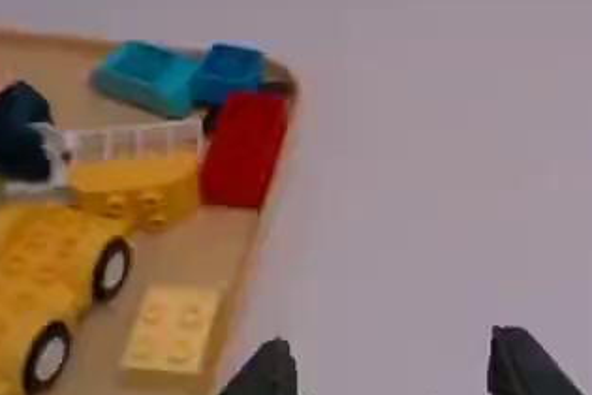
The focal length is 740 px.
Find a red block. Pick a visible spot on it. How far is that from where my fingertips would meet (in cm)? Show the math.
Where the fingertips would meet: at (397, 373), depth ≈ 9.5 cm
Red block: at (243, 149), depth ≈ 38.2 cm
Forward = object depth − fingertip depth = 38.2 − 9.5 = 28.7 cm
Right of the fingertips ≈ -7.9 cm
Down from the fingertips ≈ -1.2 cm
Total distance = √(forward² + right² + down²) = √(28.7² + (-7.9)² + (-1.2)²) = 29.8 cm
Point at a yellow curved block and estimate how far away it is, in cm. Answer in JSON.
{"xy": [136, 187], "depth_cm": 34.8}
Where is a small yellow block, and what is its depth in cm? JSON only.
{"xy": [173, 331], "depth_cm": 30.8}
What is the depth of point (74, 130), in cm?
41.3
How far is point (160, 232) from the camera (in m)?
0.365
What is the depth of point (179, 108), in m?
0.417
